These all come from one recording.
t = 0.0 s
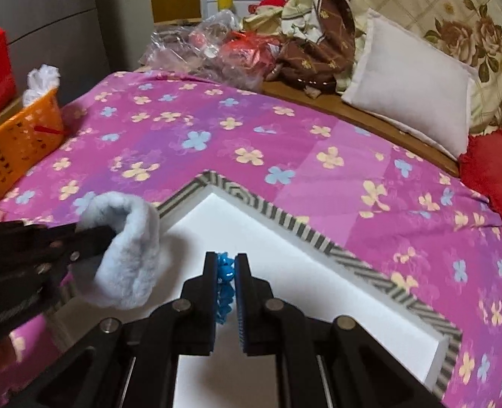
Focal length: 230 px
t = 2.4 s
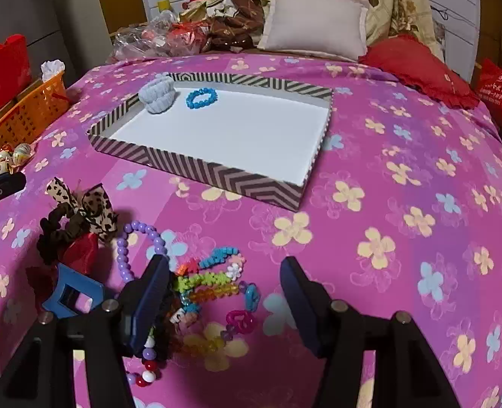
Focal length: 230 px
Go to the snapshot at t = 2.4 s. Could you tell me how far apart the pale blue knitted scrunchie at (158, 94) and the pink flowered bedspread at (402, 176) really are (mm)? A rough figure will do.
391

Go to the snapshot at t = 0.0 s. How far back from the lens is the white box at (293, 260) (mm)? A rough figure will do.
215

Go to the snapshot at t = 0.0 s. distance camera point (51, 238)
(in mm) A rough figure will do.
101

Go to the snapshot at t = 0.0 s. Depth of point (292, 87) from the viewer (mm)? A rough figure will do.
601

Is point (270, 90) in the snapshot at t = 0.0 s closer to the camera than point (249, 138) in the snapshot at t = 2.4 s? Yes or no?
no

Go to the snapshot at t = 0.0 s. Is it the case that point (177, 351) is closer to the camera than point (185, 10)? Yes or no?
yes

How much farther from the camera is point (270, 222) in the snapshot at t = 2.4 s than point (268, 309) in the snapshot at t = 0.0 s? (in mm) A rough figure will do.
136

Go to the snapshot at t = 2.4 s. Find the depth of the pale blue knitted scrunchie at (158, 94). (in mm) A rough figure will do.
339

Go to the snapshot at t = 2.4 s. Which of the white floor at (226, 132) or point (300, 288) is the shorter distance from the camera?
point (300, 288)

